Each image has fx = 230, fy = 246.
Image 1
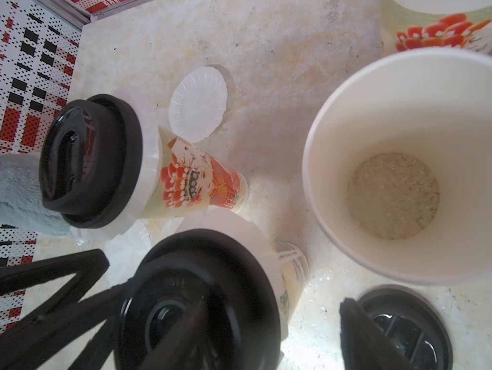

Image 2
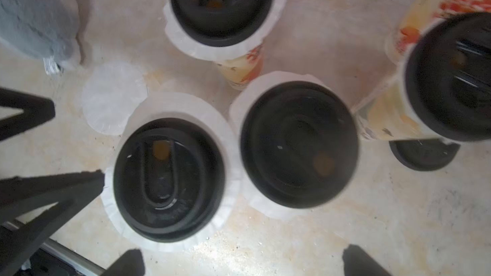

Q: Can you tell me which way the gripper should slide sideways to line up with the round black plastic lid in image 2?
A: Left
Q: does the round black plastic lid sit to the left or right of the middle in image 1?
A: Right
